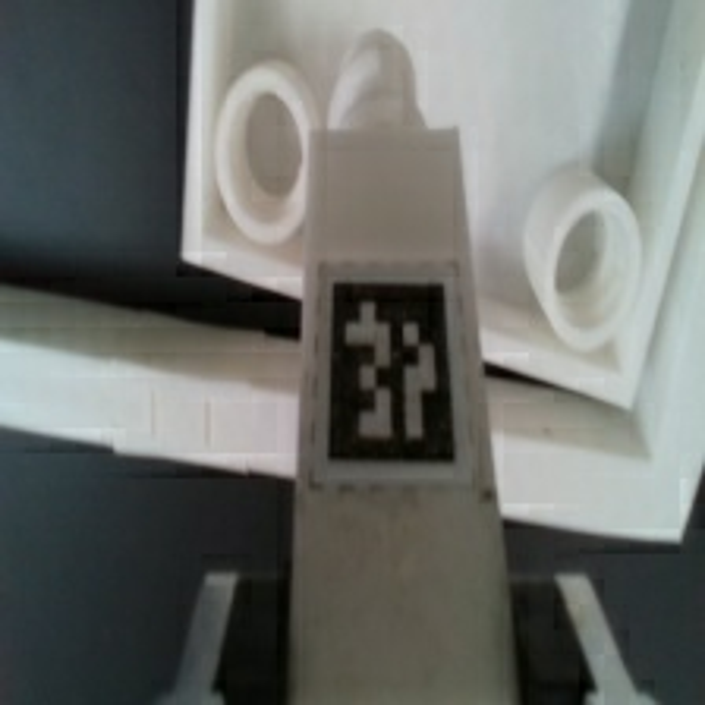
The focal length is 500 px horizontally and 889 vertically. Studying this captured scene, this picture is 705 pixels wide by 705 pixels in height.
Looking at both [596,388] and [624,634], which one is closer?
[596,388]

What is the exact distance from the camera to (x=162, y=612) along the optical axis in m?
0.249

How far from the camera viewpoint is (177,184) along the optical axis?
0.644 feet

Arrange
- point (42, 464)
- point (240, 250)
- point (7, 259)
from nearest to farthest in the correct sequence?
point (240, 250), point (7, 259), point (42, 464)

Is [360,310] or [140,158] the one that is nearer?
[360,310]

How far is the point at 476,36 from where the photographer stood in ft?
0.597

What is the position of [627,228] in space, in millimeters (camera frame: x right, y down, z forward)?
(93, -23, 172)

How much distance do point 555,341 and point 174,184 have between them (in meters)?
0.151

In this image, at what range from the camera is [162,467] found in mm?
229

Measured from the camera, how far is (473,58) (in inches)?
7.24

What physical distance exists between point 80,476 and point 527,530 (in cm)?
20.7

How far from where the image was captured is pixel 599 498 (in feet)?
0.642

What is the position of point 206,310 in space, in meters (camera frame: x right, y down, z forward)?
(-0.063, -0.009, 0.208)

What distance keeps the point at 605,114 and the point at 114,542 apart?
0.239 m

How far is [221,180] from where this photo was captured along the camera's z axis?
0.170 meters

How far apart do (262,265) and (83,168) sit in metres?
0.079

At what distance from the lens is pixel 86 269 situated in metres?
0.206

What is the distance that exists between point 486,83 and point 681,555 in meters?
0.162

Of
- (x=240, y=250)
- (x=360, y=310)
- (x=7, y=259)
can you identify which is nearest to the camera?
(x=360, y=310)

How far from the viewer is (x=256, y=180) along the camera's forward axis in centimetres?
18.5

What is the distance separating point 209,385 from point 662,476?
0.573ft

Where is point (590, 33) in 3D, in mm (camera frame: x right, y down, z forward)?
(85, -64, 182)
